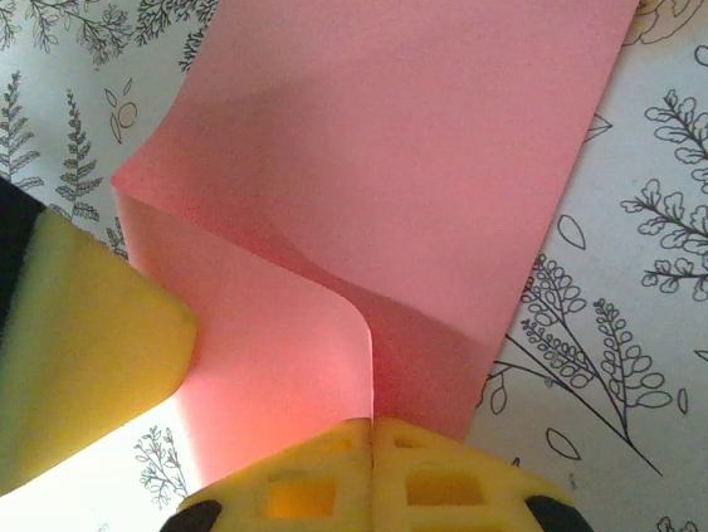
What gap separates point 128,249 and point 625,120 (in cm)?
11.5

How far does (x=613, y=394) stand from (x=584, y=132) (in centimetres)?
4.6

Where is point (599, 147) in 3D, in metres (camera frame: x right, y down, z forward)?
(0.044, -0.021, 0.086)

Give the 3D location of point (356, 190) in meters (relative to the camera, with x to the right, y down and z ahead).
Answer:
(0.001, -0.016, 0.103)

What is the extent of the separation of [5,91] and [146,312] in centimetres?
13.5

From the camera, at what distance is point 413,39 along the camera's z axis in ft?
0.336

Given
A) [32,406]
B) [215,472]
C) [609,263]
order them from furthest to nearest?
[215,472]
[609,263]
[32,406]

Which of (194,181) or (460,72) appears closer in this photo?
(460,72)

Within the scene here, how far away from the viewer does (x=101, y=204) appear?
0.447 feet

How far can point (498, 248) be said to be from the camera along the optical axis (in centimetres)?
9.1

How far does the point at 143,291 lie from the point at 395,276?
4.6 cm

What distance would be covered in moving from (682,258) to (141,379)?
90 millimetres

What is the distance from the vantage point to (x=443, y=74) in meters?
0.099

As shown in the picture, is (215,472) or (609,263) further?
(215,472)

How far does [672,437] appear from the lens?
3.03 inches

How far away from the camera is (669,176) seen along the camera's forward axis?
8.1 cm

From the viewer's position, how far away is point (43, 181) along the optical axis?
0.148m

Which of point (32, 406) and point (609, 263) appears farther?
point (609, 263)

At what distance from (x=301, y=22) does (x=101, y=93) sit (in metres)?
0.067

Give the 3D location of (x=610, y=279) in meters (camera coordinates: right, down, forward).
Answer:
(0.044, 0.002, 0.083)

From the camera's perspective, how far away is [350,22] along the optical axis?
0.109 metres

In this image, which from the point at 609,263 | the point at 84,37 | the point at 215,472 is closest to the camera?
the point at 609,263

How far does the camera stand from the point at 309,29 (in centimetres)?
11.4
